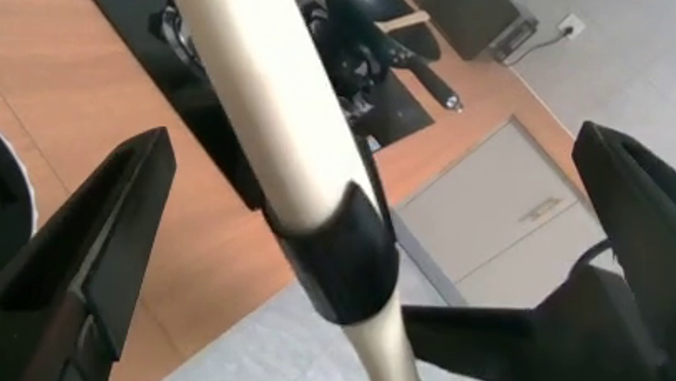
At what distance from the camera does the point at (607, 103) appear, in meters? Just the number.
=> 1.8
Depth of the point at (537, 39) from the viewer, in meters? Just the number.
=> 1.8
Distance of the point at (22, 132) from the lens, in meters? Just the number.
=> 0.5
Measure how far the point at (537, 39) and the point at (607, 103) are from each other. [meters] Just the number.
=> 0.3
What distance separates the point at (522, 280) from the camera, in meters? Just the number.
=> 1.8
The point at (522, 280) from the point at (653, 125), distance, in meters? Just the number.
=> 0.7
